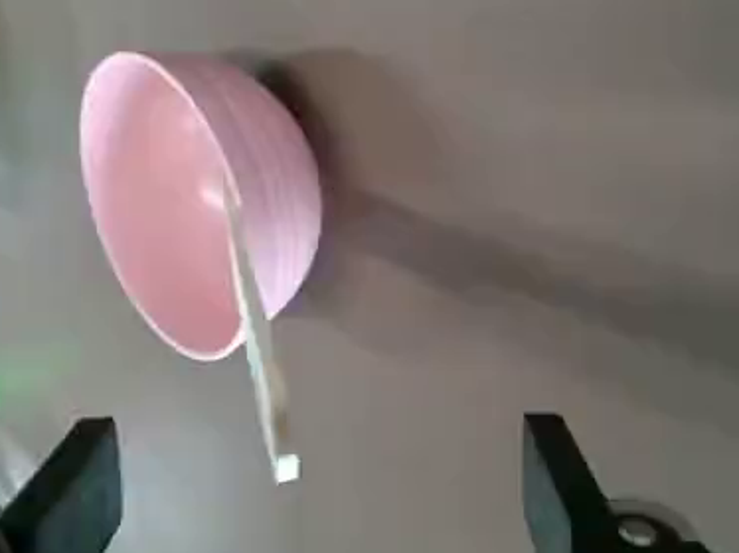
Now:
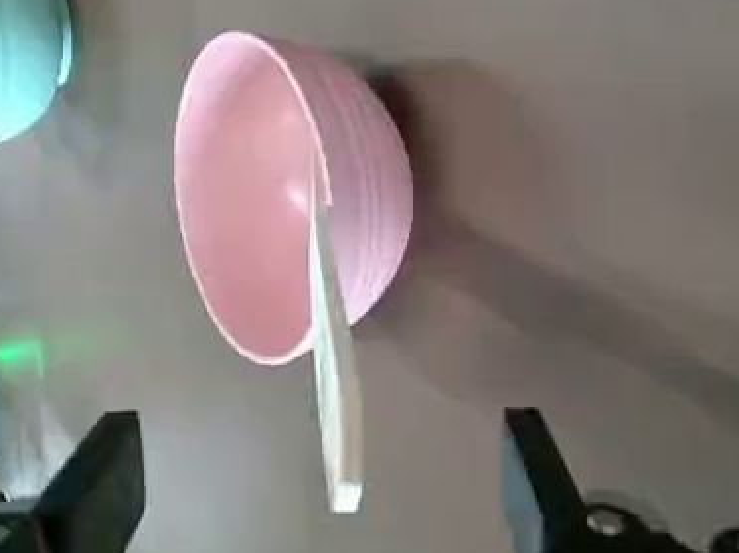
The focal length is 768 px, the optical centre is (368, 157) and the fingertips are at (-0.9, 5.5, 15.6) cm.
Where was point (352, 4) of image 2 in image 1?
[230, 7]
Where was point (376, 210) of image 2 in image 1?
[284, 199]
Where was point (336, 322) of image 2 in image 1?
[254, 310]
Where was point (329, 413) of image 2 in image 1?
[262, 394]
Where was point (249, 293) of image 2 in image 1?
[181, 295]
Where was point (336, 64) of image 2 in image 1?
[224, 68]
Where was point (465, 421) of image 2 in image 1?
[403, 380]
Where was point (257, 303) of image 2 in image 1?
[191, 303]
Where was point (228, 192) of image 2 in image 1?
[143, 204]
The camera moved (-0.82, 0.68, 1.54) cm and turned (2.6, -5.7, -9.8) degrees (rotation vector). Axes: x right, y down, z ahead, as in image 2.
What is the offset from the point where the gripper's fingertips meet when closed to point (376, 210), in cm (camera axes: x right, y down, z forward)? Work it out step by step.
In image 1: (284, 199)
Lens distortion: small
Corrected for the turn = (284, 199) rotated by (-2.6, 5.7, 9.8) degrees = (351, 225)
Disparity in x = 351 - 376 = -25 px
Pixels from centre = 351 - 368 = -17 px
Depth = (focal length * move right - pixels from centre * move ahead) / disparity = (768 * (-0.82) - (-17) * 1.54) / (-25) = (-629.76 - (-26.18)) / (-25) = -603.58 / (-25) = 24.1 cm
Right of the camera = (x - centre x) * depth / focal length = (376 - 368) * 24.1 / 768 = 0.3 cm
Down from the camera = (y - centre y) * depth / focal length = (210 - 157) * 24.1 / 768 = 1.7 cm
From the fingertips = (right, down, depth) - fingertips = (0.3, 1.7, 24.1) - (-0.9, 5.5, 15.6) = (1.2, -3.8, 8.5) cm
If I closed now, would that point be between the fingertips? no
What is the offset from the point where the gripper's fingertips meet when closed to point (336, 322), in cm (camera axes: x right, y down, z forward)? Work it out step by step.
In image 1: (254, 310)
Lens distortion: small
Corrected for the turn = (254, 310) rotated by (-2.6, 5.7, 9.8) degrees = (303, 329)
Disparity in x = 303 - 336 = -33 px
Pixels from centre = 303 - 368 = -65 px
Depth = (focal length * move right - pixels from centre * move ahead) / disparity = (768 * (-0.82) - (-65) * 1.54) / (-33) = (-629.76 - (-100.1)) / (-33) = -529.66 / (-33) = 16.1 cm
Right of the camera = (x - centre x) * depth / focal length = (336 - 368) * 16.1 / 768 = -0.7 cm
Down from the camera = (y - centre y) * depth / focal length = (322 - 157) * 16.1 / 768 = 3.5 cm
From the fingertips = (right, down, depth) - fingertips = (-0.7, 3.5, 16.1) - (-0.9, 5.5, 15.6) = (0.2, -2.0, 0.5) cm
If I closed now, would that point be between the fingertips? no
